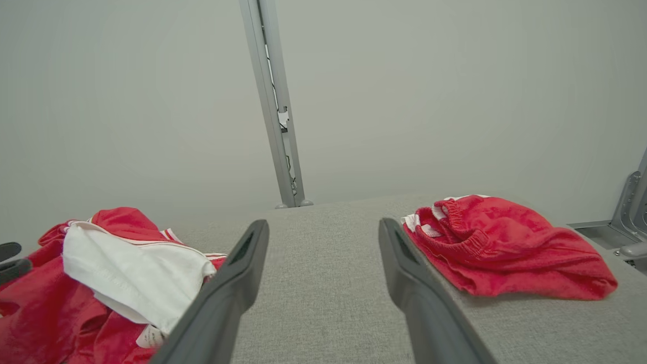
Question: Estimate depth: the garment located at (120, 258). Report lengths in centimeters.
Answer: 24cm, roughly.

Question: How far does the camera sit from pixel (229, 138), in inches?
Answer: Close to 28in.

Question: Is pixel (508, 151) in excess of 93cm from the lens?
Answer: nope

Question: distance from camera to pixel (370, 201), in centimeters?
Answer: About 46cm from the camera.

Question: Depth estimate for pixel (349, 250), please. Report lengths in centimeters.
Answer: Roughly 33cm.

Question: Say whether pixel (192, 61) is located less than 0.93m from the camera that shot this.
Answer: yep

